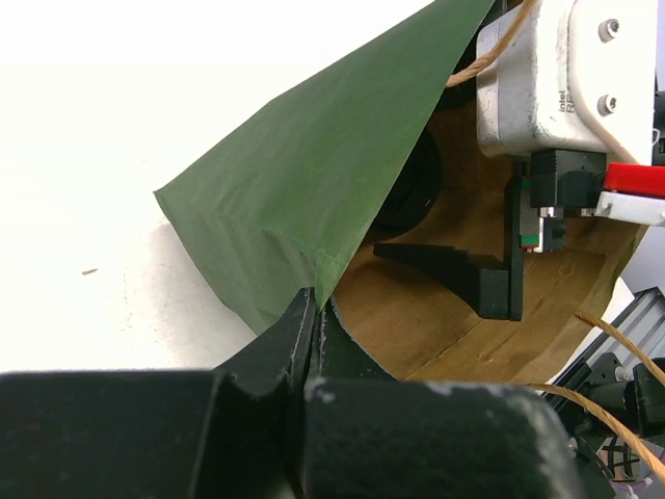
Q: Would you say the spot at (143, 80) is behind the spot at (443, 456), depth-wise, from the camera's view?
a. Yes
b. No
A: a.
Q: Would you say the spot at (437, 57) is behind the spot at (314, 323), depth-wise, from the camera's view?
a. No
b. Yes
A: b.
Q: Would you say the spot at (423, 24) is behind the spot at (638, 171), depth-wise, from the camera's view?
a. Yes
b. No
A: a.
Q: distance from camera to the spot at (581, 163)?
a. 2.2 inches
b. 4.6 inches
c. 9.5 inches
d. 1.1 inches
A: b.
